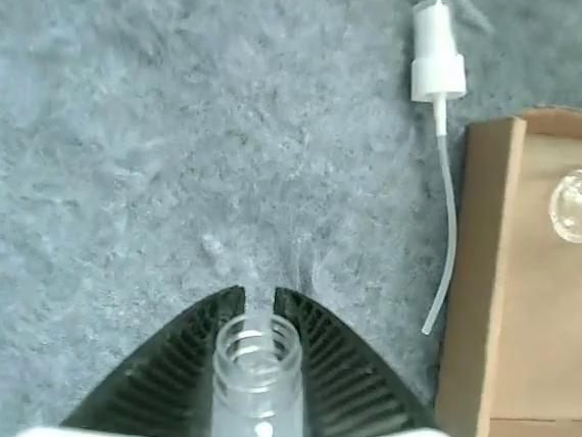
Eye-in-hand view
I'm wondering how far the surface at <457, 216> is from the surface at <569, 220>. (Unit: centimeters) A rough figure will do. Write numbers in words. six centimetres
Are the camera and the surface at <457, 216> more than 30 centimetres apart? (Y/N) N
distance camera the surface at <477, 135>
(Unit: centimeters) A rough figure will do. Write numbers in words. twenty-one centimetres
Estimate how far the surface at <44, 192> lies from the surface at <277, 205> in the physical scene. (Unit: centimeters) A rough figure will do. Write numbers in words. ten centimetres
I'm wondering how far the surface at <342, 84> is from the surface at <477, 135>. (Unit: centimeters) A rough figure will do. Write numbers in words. seven centimetres
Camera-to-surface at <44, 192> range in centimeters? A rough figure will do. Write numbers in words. twenty-one centimetres
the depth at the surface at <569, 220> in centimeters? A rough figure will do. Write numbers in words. twenty-three centimetres
